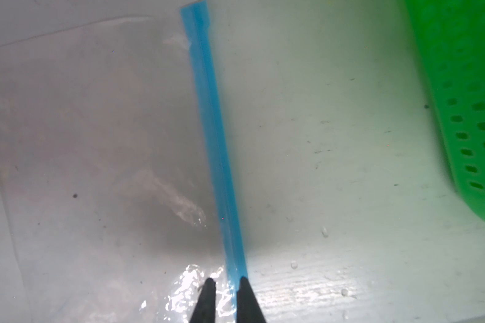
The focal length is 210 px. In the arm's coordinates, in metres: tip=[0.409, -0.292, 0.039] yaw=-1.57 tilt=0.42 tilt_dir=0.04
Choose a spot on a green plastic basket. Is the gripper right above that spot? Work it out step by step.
Green plastic basket: at (467, 24)
Going straight down, the gripper lands at: (225, 261)
Gap right in the image ≈ 0.089 m
Gap up in the image ≈ 0.101 m
Image right, in the arm's axes = (cos(yaw), sin(yaw)) = (cos(-1.57), sin(-1.57)) = (0.001, -1.000)
Image up, in the arm's axes = (-sin(yaw), cos(yaw)) = (1.000, 0.001)
Move = gap right * image right + gap up * image up = 0.089 * (0.001, -1.000) + 0.101 * (1.000, 0.001) = (0.101, -0.089) m
New position = tip + move = (0.409, -0.292) + (0.101, -0.089) = (0.510, -0.381) m
Length of the move = sqrt(0.101^2 + (-0.089)^2) = 0.135 m
Lined up (within 0.02 m)? 0.135 >= 0.02, so no
